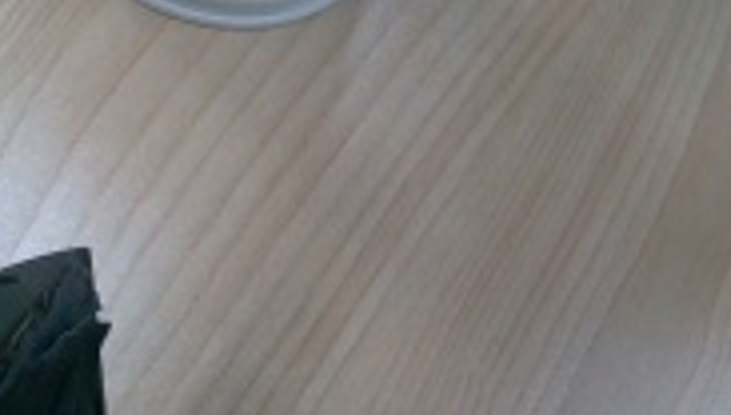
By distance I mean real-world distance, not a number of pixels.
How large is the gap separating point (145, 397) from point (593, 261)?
0.096 m

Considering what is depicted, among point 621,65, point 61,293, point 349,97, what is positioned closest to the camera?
point 61,293

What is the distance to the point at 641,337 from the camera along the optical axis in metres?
0.180

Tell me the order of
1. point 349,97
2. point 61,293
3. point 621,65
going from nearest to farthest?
point 61,293, point 349,97, point 621,65

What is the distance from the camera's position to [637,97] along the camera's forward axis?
0.676 feet

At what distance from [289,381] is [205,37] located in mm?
73

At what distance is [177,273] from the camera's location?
6.20 inches

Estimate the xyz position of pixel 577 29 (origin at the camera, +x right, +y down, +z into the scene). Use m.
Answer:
(0.049, -0.041, 0.209)

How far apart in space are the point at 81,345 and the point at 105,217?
2.95 inches

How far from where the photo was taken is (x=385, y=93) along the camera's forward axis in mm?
187

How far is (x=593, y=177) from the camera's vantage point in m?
0.193

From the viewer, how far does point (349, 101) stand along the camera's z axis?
7.21 inches

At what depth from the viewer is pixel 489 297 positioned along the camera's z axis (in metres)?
0.174

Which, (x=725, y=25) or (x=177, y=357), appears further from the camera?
(x=725, y=25)

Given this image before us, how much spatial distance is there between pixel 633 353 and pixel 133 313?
100 mm

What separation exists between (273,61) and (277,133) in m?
0.017

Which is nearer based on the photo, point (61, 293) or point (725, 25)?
point (61, 293)

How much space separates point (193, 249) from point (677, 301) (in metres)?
0.103

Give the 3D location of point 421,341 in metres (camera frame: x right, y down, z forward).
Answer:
(0.011, 0.026, 0.166)

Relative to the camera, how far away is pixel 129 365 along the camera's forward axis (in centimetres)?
14.8

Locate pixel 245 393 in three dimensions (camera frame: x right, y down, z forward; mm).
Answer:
(-21, 33, 152)

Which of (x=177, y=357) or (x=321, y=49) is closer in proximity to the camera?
(x=177, y=357)

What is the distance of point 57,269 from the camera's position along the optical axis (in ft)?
0.280
